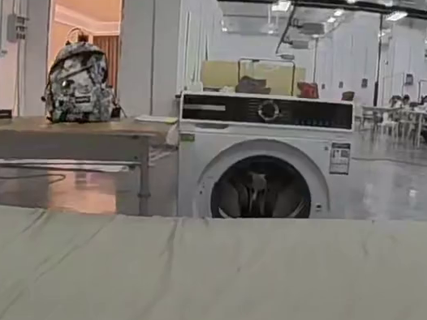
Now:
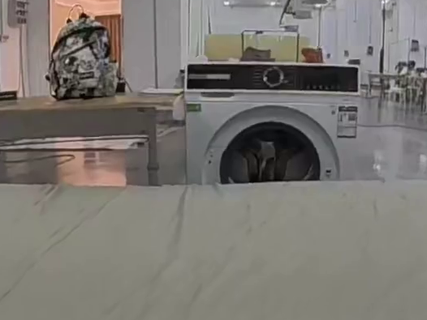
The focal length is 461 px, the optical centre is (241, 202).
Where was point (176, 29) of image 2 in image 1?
[173, 53]
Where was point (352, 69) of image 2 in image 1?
[347, 105]
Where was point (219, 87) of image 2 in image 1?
[214, 118]
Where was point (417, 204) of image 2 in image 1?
[407, 246]
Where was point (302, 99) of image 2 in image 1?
[296, 133]
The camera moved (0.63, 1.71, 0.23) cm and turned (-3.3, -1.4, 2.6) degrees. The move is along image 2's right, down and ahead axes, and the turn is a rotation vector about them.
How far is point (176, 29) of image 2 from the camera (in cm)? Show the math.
In image 1: (173, 53)
Lens distortion: too large to triangulate
Estimated depth ≈ 610.6 cm
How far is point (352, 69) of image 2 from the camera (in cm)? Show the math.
In image 1: (347, 105)
Lens distortion: too large to triangulate
Estimated depth ≈ 148.2 cm
